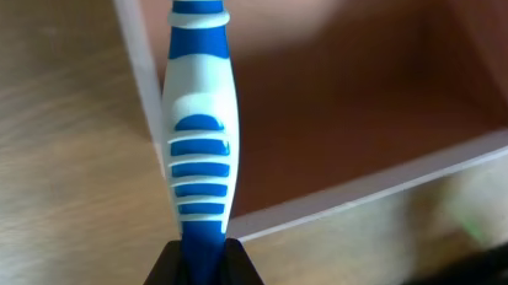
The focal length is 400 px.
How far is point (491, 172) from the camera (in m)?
0.37
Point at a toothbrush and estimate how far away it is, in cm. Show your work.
Position in the image: (199, 96)
Endpoints: (164, 119), (238, 119)
Span in the image = 238 - 164 = 74 px
Actual span: about 1.4 cm
Depth = focal length * actual span / span in the image = 400 * 1.4 / 74 = 7.6 cm
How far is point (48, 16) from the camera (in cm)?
20.4
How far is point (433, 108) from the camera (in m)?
0.25
